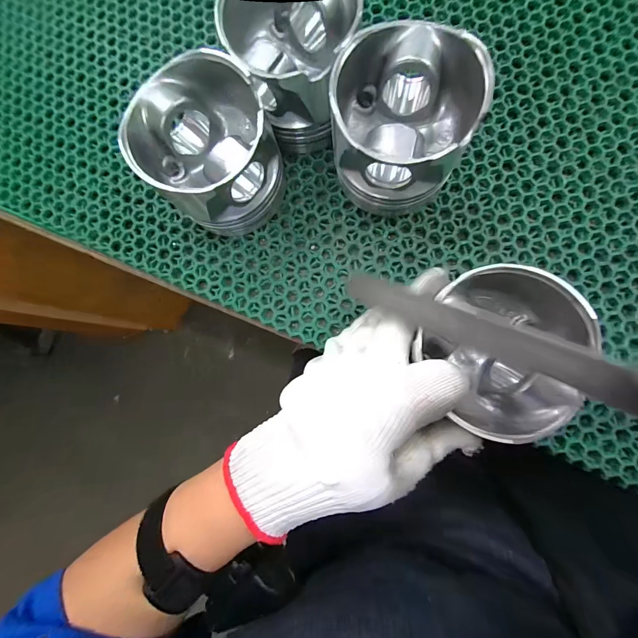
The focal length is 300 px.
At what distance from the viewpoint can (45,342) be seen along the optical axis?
937mm

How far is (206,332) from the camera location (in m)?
1.03

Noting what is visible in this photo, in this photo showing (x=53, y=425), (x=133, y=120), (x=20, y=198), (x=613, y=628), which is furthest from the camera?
(x=53, y=425)

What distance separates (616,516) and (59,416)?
1514mm

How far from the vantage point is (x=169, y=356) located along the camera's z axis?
1.00 m

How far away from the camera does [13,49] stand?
0.942ft

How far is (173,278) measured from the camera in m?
0.25

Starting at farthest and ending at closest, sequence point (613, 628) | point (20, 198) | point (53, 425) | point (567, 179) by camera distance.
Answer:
point (53, 425) → point (613, 628) → point (20, 198) → point (567, 179)

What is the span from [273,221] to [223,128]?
0.07 metres

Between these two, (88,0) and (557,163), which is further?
(88,0)

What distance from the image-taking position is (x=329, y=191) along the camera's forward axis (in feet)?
0.81

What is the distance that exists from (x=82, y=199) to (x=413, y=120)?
27.6cm

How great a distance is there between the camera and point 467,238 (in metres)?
0.23

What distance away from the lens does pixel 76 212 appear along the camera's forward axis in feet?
0.87

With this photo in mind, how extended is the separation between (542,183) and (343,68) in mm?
169

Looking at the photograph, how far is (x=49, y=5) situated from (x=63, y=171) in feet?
0.55

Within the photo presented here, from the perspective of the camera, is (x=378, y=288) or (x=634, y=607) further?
(x=634, y=607)

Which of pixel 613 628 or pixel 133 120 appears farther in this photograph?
pixel 613 628

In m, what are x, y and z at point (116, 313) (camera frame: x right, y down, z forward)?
(-0.562, -0.014, 0.846)

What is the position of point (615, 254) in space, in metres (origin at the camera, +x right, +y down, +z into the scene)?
(0.214, -0.046, 0.220)

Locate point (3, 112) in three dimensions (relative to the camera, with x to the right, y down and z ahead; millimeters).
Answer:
(-289, -190, 279)

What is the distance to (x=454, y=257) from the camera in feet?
0.76

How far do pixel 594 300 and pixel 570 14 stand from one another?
22.8 cm
